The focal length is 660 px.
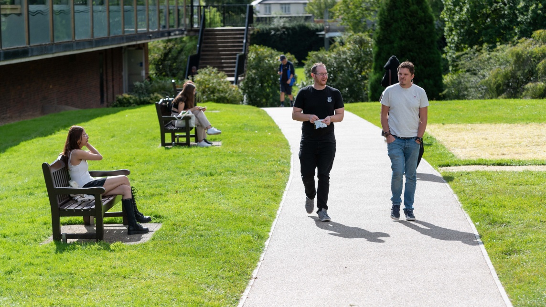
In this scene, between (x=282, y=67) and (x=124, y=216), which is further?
(x=282, y=67)

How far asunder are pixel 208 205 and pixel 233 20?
33.5 m

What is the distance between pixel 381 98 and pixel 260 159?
4148 millimetres

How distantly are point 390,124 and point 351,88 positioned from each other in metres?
21.6

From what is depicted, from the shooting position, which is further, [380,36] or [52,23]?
[380,36]

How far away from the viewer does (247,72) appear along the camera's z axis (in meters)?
30.0

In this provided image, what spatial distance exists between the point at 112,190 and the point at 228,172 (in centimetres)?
347

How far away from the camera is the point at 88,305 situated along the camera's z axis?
5.09m

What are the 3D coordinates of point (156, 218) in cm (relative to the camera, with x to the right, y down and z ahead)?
(-139, 78, 789)

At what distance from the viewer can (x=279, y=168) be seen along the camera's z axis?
433 inches

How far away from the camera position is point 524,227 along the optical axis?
7102mm

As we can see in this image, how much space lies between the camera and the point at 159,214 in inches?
315

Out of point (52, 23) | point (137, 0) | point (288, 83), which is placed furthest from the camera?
point (137, 0)

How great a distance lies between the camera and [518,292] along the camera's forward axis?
531 centimetres

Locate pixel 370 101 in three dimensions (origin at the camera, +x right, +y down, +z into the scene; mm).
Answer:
(3569, -1880, 24047)

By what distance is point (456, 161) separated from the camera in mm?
11312

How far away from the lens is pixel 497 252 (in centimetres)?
638

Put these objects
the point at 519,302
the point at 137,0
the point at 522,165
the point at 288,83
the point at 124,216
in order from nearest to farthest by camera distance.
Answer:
the point at 519,302, the point at 124,216, the point at 522,165, the point at 288,83, the point at 137,0

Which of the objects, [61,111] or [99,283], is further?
[61,111]

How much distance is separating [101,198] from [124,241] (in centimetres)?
65

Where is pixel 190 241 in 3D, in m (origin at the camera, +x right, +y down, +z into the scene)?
(-0.85, 0.92, 6.86)

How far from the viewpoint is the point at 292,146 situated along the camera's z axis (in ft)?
44.4

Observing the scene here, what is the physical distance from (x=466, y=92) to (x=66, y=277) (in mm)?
20788
